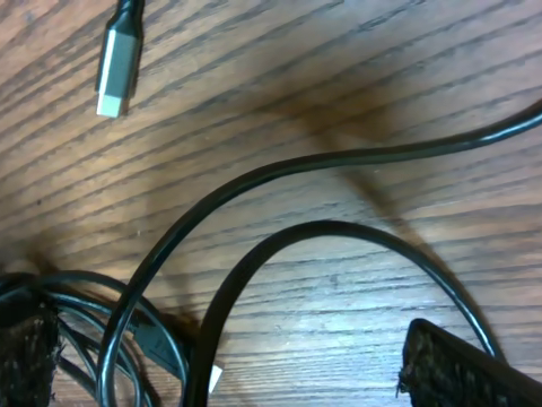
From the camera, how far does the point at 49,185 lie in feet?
0.472

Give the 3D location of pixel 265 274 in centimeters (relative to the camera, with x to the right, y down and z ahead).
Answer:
(-0.2, 2.7, 14.3)

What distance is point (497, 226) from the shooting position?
0.410 feet

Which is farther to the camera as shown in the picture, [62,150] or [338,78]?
[62,150]

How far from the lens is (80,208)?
0.146m

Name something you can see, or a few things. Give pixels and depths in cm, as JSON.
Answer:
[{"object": "silver plug", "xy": [117, 68], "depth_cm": 11.9}]

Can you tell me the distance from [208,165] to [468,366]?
95mm

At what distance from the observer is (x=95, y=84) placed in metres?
0.127

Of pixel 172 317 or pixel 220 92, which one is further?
pixel 172 317

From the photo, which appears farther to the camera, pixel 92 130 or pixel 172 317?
pixel 172 317

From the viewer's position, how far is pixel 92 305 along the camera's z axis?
0.160m

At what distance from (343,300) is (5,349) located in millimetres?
110

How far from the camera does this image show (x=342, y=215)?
13.1 centimetres

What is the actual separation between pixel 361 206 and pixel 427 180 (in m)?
0.022

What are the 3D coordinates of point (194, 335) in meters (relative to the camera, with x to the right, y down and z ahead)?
(-0.034, 0.058, 0.160)

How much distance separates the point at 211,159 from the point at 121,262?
6.3 cm

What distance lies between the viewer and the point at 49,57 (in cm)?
12.5

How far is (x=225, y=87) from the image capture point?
0.397 ft
